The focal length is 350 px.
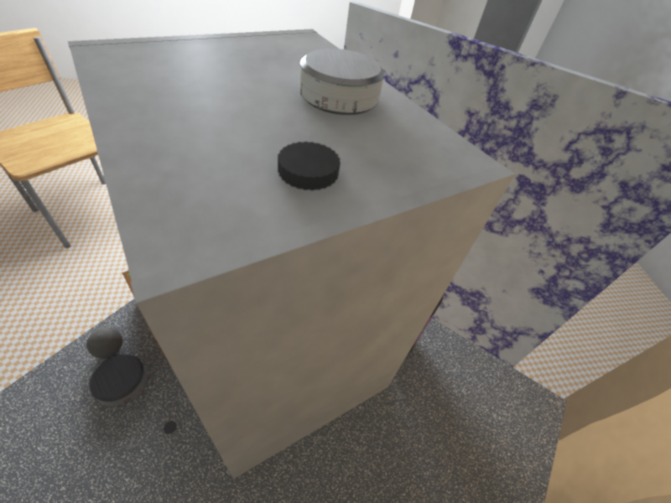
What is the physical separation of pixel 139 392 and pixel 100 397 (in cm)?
5.8

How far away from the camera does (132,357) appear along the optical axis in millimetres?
631

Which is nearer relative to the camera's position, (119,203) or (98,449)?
(119,203)

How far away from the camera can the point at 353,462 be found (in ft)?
1.939

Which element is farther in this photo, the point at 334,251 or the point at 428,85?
the point at 428,85

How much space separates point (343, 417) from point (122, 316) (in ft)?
1.613

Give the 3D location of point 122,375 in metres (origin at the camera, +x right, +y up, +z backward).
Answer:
(-0.373, -0.216, -0.608)

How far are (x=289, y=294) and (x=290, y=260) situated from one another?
0.039m

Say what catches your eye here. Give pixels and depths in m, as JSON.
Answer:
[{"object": "cap", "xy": [308, 165], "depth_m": 0.263}, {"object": "can", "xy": [340, 81], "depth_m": 0.323}, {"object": "ball", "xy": [104, 342], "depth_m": 0.626}]

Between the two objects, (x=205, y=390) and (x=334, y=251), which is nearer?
(x=334, y=251)

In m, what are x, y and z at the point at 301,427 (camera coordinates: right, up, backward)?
(-0.054, -0.278, -0.550)

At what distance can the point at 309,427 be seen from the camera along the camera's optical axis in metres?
0.579

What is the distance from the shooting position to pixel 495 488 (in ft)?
1.934

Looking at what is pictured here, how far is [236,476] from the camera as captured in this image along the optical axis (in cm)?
55.3

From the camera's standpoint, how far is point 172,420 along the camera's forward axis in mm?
602

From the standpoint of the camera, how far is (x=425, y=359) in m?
0.734

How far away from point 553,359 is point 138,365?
182.2 cm

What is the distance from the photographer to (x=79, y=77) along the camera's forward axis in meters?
0.338
